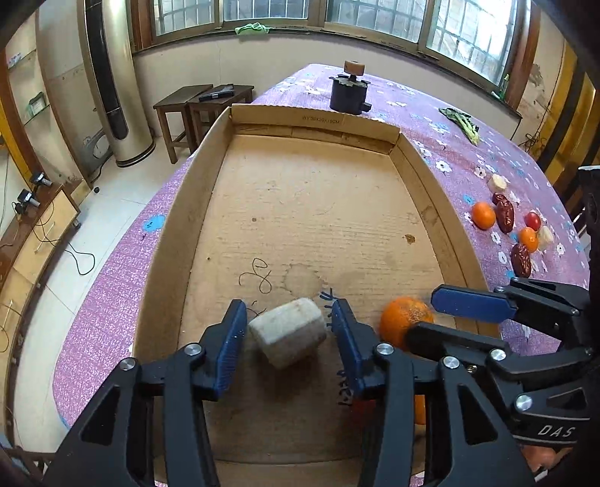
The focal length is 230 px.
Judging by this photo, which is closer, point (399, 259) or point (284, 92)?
point (399, 259)

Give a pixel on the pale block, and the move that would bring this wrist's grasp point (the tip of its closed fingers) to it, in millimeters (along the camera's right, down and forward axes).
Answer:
(287, 335), offset (0, 5, -33)

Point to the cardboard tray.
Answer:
[180,232]

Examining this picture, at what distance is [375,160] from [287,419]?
0.259 m

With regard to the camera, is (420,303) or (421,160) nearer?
(420,303)

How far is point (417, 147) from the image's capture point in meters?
0.279

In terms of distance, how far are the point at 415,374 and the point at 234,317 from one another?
0.080 meters

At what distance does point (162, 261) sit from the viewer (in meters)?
0.109

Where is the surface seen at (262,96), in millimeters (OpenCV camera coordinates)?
(-45, -256, 337)

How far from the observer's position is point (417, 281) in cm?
15.4

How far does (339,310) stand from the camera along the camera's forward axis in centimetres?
10.7

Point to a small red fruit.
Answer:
[533,221]

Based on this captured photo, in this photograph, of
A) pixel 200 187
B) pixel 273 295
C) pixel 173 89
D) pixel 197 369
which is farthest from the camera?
pixel 173 89

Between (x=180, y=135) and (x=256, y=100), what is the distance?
4.497 ft

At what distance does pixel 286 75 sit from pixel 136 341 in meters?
1.482

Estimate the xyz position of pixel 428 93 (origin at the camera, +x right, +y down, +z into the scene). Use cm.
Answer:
(80.4, -87.7, 93.8)

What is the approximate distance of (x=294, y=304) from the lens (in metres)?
0.110

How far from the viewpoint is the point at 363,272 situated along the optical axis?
0.153 m

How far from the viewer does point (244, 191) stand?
0.609ft

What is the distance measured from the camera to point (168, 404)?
0.160 ft
